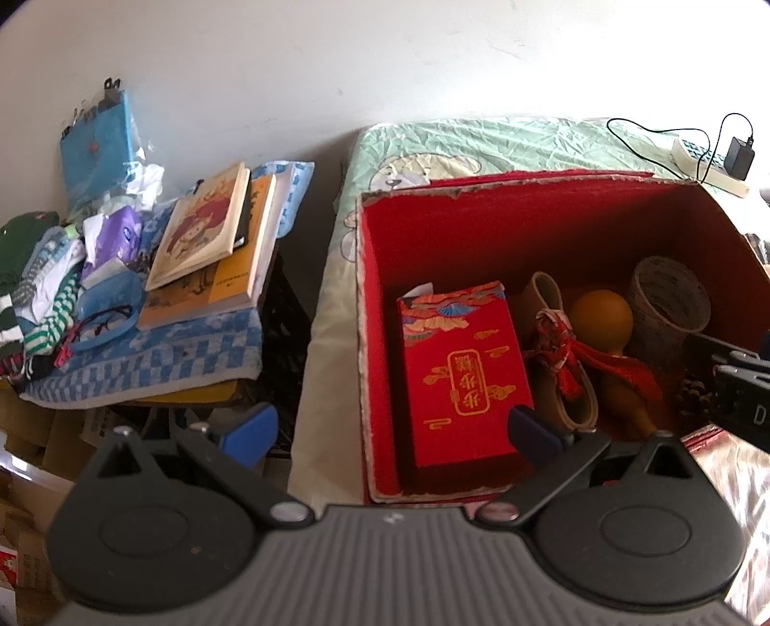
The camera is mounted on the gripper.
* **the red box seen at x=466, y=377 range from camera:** 23.7 cm
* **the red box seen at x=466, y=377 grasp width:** 8.0 cm
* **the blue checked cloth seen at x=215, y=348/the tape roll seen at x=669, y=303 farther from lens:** The blue checked cloth
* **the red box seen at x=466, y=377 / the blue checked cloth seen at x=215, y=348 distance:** 27.1 cm
